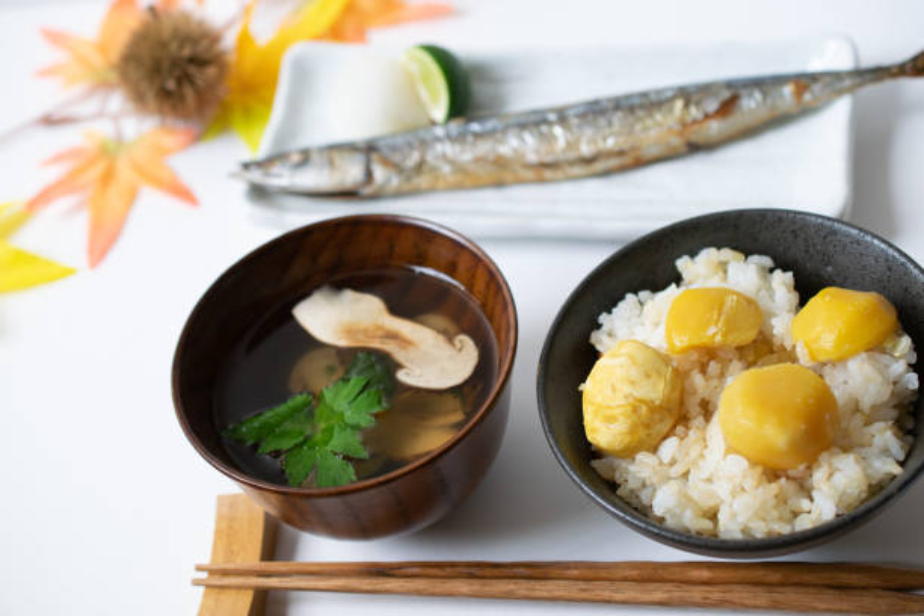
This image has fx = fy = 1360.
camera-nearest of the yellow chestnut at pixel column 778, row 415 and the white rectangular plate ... the yellow chestnut
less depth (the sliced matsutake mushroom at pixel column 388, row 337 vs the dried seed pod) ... the sliced matsutake mushroom
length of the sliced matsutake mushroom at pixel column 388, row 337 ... 6.5 centimetres
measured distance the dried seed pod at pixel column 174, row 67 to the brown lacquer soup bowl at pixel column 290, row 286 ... 19.4 centimetres
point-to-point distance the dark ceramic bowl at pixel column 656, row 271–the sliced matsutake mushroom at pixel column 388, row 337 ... 9.6 centimetres
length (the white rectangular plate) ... 24.1 centimetres
